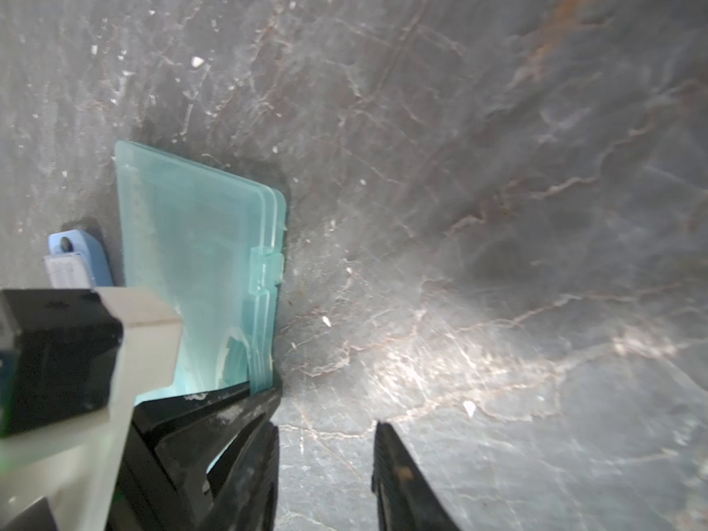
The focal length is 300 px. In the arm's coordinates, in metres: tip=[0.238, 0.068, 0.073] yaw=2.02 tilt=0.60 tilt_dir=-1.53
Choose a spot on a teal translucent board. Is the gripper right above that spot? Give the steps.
Teal translucent board: at (202, 220)
Where the gripper would land: (400, 347)
Error right in the picture ≈ -0.141 m
Error up in the picture ≈ 0.051 m
Picture right, in the arm's axes = (cos(yaw), sin(yaw)) = (cos(2.02), sin(2.02)) = (-0.434, 0.901)
Picture up, in the arm's axes = (-sin(yaw), cos(yaw)) = (-0.901, -0.434)
Move = error right · picture right + error up · picture up = -0.141 · (-0.434, 0.901) + 0.051 · (-0.901, -0.434) = (0.015, -0.149) m
Target = tip + move = (0.238, 0.068) + (0.015, -0.149) = (0.253, -0.081) m
Length of the move = √(0.015² + (-0.149)²) = 0.150 m
Lined up (within 0.02 m)? 0.150 ≥ 0.02, so no
